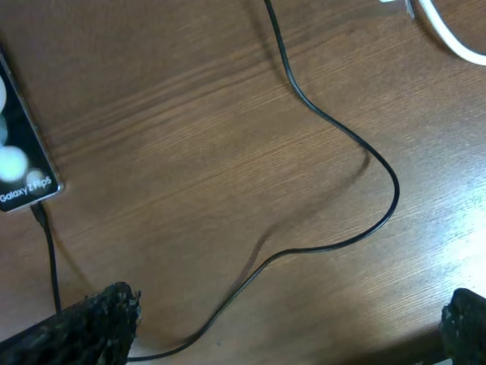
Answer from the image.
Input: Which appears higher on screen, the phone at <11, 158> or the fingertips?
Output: the phone at <11, 158>
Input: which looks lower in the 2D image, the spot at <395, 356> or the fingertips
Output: the spot at <395, 356>
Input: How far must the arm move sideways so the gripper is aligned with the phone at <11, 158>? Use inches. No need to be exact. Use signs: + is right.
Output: -11
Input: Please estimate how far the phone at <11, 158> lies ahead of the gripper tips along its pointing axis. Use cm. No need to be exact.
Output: 23
